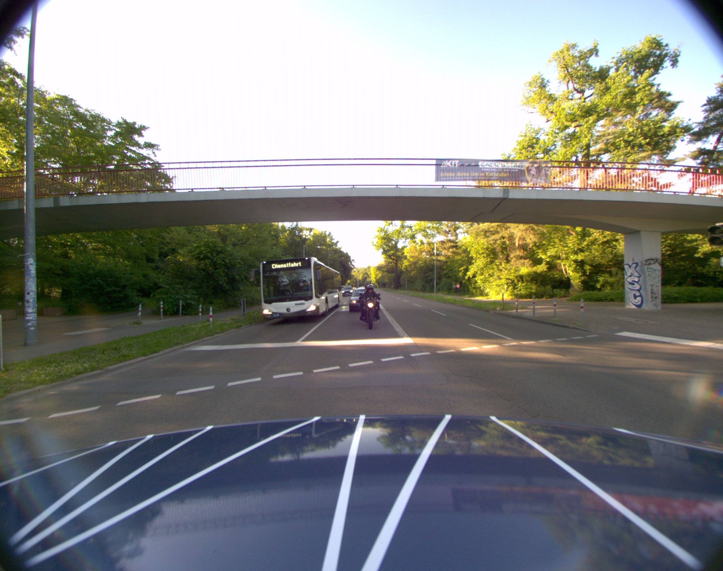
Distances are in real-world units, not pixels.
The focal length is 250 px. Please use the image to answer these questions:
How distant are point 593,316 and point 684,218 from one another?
6.37 metres

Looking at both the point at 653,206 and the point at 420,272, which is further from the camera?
the point at 420,272

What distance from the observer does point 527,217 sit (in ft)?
40.7

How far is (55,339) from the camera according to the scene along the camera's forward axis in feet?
29.0

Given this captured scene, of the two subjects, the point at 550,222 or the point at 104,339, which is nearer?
the point at 104,339

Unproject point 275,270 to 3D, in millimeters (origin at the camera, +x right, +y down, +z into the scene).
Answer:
(-3916, -798, 11378)

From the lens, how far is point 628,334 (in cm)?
836

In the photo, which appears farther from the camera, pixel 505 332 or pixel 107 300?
pixel 107 300

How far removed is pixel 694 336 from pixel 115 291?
26759mm

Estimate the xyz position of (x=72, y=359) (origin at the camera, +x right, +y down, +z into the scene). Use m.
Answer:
(-7.32, 1.79, 6.40)

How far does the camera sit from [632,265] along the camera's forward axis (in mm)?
12946

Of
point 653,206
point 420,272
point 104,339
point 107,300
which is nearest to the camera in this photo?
point 104,339

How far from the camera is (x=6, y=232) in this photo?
40.6ft

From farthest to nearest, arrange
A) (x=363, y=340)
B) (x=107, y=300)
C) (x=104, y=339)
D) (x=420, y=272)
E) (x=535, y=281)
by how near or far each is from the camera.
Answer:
(x=420, y=272) > (x=535, y=281) > (x=107, y=300) > (x=104, y=339) > (x=363, y=340)

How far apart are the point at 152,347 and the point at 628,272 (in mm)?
20892

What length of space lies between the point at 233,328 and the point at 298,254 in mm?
39810

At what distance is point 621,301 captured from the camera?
1643cm

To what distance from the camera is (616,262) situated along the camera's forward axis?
19.4 m

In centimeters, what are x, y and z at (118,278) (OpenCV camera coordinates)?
(-1546, -61, 1606)

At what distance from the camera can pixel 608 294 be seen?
1735 centimetres

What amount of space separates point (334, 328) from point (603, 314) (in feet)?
41.5

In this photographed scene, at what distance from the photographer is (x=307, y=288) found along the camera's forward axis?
12.2 metres

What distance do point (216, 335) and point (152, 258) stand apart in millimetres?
23019
